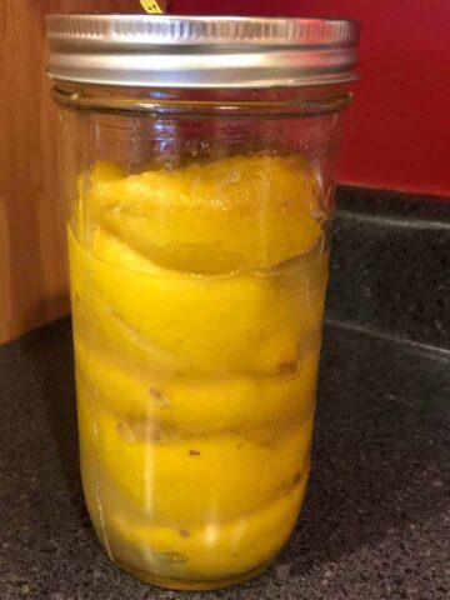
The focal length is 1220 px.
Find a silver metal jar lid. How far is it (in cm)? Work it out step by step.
Position in the image: (201, 50)
Endpoints: (51, 48), (356, 55)
Size in the image = √((356 - 51)² + (55 - 48)²) = 305 px
True size ≈ 8.7 cm
Depth = focal length · true size / size in the image = 1220 · 8.7 / 305 = 34.8 cm
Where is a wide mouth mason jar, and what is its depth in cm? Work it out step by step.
Position in the image: (198, 275)
Endpoints: (193, 585), (203, 20)
Size in the image = √((203 - 193)² + (585 - 20)²) = 565 px
True size ≈ 17.7 cm
Depth = focal length · true size / size in the image = 1220 · 17.7 / 565 = 38.2 cm
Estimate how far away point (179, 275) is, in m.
0.370
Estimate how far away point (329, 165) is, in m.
0.406
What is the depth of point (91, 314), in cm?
39.3
